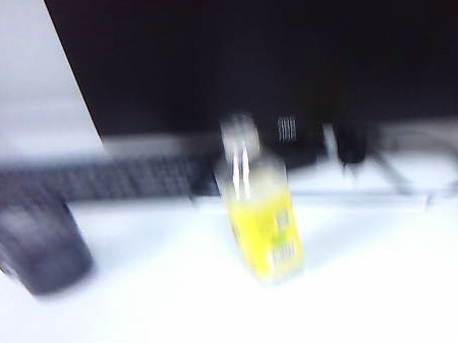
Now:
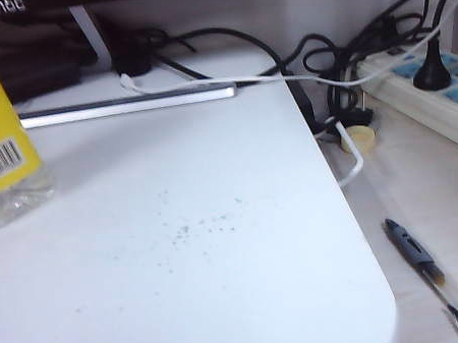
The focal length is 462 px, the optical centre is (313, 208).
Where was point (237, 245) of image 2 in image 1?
out of view
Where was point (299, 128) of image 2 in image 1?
out of view
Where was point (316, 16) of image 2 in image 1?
out of view
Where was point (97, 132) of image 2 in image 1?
[327, 219]
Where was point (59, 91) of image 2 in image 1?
[299, 172]
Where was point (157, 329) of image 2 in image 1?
out of view
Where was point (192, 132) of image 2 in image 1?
[394, 235]
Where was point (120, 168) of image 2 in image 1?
[345, 257]
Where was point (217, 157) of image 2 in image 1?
[411, 263]
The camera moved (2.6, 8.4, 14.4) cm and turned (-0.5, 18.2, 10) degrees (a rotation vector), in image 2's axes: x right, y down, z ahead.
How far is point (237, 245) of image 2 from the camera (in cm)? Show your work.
In image 1: out of view, so can't triangulate
Depth by eye ≈ 25.3 cm
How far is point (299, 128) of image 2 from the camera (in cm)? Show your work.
In image 1: out of view, so can't triangulate
Depth by eye ≈ 35.8 cm
